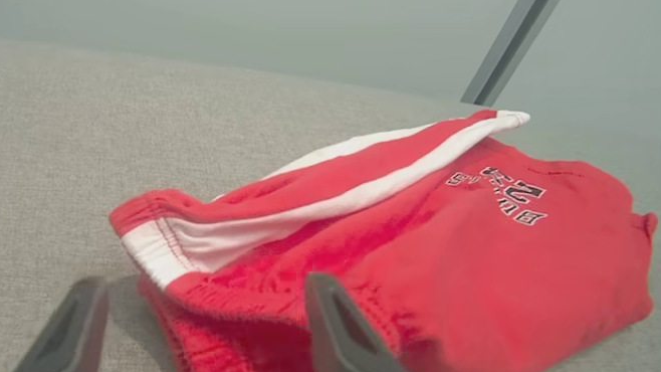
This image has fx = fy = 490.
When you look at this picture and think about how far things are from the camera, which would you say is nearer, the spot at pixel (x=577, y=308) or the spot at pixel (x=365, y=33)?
the spot at pixel (x=577, y=308)
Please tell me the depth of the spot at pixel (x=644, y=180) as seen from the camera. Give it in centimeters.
47.0 cm
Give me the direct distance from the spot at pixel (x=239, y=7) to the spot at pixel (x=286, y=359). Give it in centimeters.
61.4 cm
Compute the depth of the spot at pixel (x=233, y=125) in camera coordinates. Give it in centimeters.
31.0 cm
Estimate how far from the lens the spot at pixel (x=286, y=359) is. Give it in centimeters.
14.6 cm
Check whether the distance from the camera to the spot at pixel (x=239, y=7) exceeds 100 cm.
no
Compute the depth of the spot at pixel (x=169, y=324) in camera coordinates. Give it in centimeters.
14.8 cm
